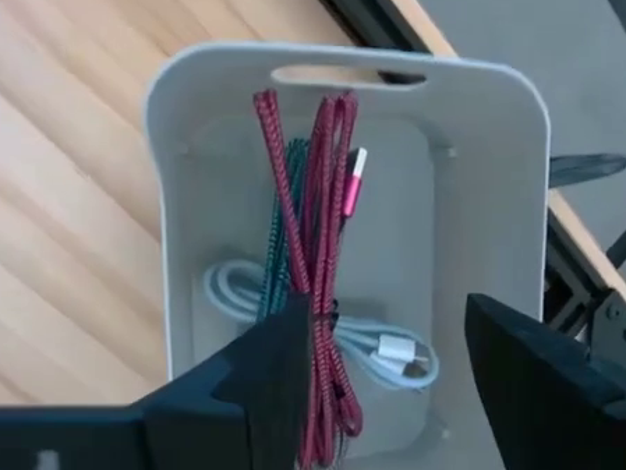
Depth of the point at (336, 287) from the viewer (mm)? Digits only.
239
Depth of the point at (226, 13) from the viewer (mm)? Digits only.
219
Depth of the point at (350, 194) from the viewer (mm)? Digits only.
184
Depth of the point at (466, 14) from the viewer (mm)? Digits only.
1169
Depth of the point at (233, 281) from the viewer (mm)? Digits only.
218
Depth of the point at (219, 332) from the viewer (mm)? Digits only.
227
